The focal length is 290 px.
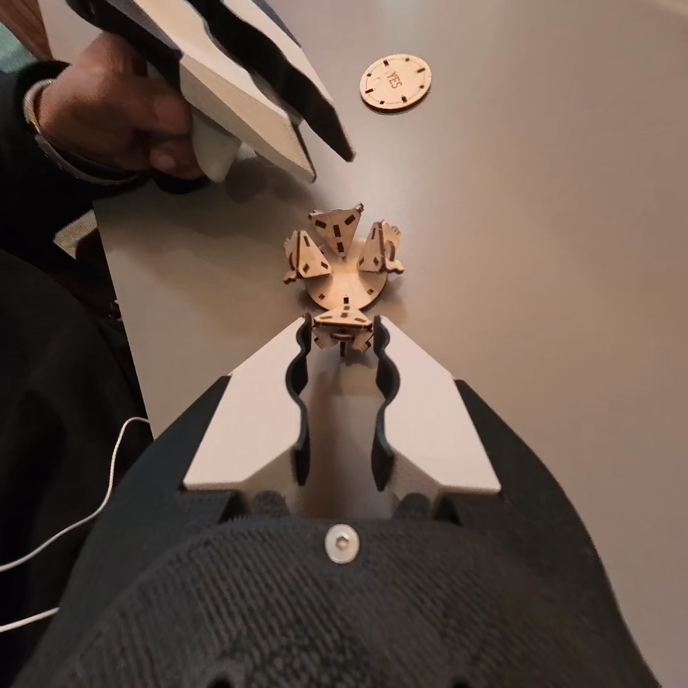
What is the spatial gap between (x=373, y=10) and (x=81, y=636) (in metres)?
0.385

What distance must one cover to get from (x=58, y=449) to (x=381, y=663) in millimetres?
212

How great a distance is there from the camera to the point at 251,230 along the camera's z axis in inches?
8.20

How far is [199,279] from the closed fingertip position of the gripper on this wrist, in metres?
0.119

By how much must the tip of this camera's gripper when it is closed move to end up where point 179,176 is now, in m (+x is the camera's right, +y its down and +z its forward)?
(-0.112, -0.100, 0.044)

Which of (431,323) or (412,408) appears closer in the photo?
(412,408)

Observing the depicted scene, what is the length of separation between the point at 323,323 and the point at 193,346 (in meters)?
0.104

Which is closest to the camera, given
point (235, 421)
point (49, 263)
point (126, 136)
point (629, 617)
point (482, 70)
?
point (235, 421)

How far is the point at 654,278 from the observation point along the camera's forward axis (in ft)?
0.521

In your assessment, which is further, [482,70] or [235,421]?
[482,70]

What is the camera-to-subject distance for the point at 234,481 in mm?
63

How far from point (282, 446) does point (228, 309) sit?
0.486ft

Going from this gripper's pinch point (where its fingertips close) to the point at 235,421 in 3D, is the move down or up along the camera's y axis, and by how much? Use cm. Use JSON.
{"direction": "down", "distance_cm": 3.5}

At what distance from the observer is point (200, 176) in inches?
8.18

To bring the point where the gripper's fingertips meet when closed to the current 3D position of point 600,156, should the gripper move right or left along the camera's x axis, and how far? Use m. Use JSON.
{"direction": "right", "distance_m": 0.160}

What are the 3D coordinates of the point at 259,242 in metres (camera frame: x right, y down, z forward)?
(-0.060, -0.072, 0.205)

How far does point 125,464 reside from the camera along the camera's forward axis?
0.585 feet

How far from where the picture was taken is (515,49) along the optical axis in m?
0.211

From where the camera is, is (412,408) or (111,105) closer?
(412,408)

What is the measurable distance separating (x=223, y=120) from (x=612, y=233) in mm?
216

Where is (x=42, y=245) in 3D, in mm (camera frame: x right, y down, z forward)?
(-275, -90, 264)

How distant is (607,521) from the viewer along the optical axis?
0.137 m

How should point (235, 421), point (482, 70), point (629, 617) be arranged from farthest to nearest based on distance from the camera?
1. point (482, 70)
2. point (629, 617)
3. point (235, 421)

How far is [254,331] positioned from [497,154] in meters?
0.199

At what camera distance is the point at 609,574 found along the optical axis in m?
0.132

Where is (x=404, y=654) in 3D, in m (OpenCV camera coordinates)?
(0.008, 0.042, 0.039)

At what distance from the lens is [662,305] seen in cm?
15.5
